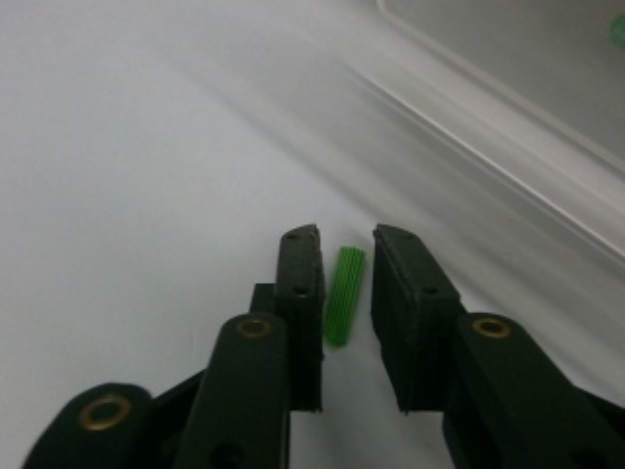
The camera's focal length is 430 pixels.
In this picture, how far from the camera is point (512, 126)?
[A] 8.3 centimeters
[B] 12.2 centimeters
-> [B]
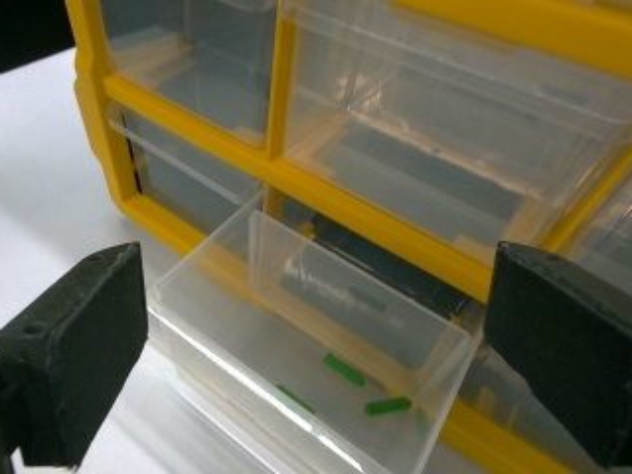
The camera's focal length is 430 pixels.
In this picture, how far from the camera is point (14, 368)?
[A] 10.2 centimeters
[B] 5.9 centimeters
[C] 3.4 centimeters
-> [B]
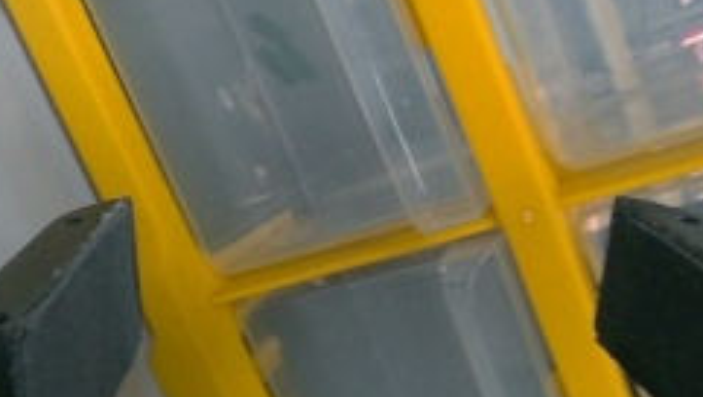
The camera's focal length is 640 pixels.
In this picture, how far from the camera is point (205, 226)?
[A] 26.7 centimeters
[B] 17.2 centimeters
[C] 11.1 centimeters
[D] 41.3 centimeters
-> [B]
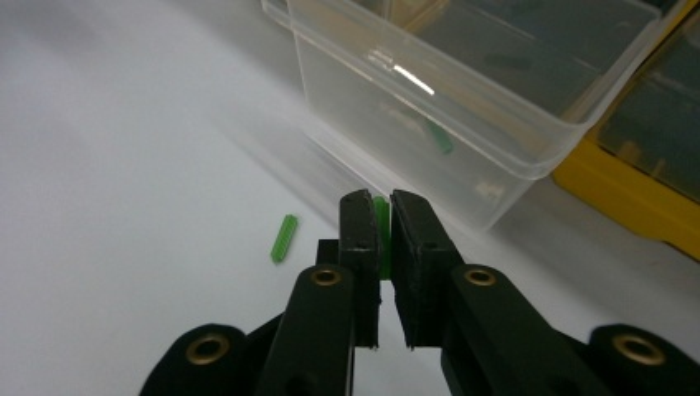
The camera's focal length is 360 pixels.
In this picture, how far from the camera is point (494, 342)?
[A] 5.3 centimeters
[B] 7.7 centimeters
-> [A]
